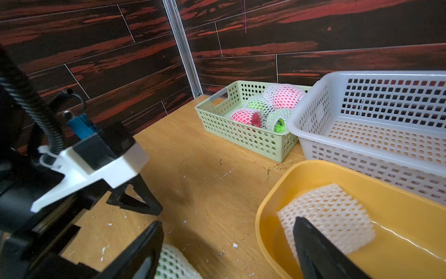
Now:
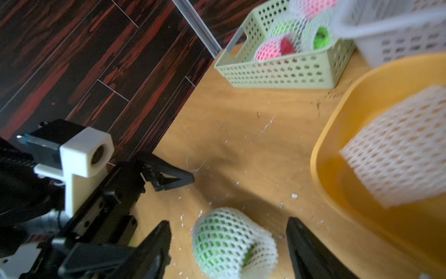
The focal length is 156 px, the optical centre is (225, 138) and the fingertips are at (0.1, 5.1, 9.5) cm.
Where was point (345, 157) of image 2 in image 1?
[280, 218]
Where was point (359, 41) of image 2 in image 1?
[300, 138]
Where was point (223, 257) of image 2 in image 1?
out of view
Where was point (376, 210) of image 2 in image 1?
[293, 268]
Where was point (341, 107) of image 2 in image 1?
[284, 179]
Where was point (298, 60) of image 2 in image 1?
[262, 133]
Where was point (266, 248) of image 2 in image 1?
out of view
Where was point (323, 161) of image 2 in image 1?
[265, 218]
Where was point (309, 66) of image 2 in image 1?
[268, 140]
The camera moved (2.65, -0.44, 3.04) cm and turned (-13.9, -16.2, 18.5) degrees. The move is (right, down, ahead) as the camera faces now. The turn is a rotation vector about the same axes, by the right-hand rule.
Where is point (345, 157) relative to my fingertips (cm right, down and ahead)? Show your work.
Same point in image 1: (280, 218)
Lens distortion: small
Corrected for the turn = (280, 218) rotated by (13.9, 16.2, -18.5) degrees = (349, 154)
Disparity in x = 349 - 345 = 4 px, too small to triangulate
Depth ≈ 18.3 cm
Right of the camera ≈ 14.0 cm
Down from the camera ≈ 2.1 cm
From the fingertips = (right, down, depth) - fingertips = (14.0, 2.1, 18.3) - (0.1, 5.1, 9.5) = (13.9, -3.0, 8.8) cm
Between the fingers? no
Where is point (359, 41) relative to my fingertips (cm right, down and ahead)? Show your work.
Same point in image 1: (300, 138)
Lens distortion: small, but non-square pixels can throw off triangulation
Depth ≈ 17.7 cm
Right of the camera ≈ 15.2 cm
Down from the camera ≈ -10.3 cm
From the fingertips = (right, down, depth) - fingertips = (15.2, -10.3, 17.7) - (0.1, 5.1, 9.5) = (15.1, -15.4, 8.2) cm
Between the fingers? no
